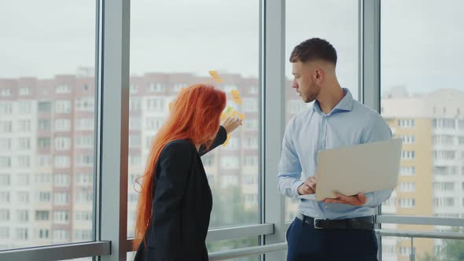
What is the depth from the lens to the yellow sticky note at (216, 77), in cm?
359.2
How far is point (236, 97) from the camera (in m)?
3.735
